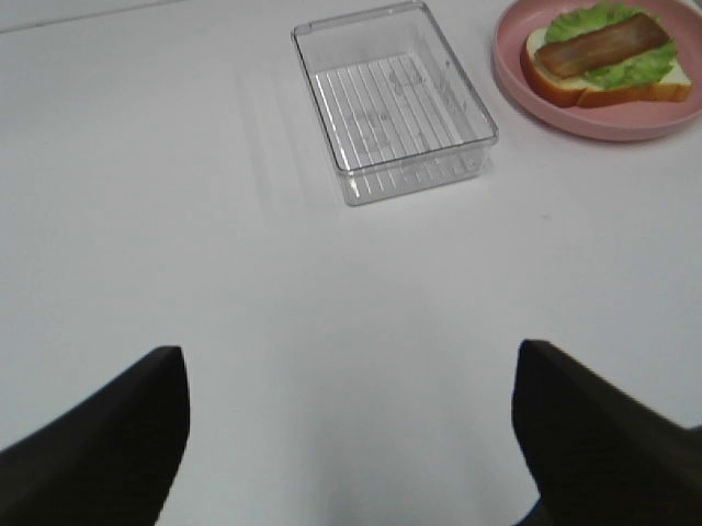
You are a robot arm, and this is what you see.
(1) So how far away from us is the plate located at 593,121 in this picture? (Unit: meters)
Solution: About 0.463 m
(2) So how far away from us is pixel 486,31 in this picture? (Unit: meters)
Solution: About 0.576 m
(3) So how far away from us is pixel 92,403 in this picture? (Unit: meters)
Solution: About 0.091 m
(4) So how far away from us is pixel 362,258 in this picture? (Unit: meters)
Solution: About 0.425 m
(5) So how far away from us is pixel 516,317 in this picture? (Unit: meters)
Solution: About 0.391 m
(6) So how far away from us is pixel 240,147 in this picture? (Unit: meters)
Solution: About 0.497 m
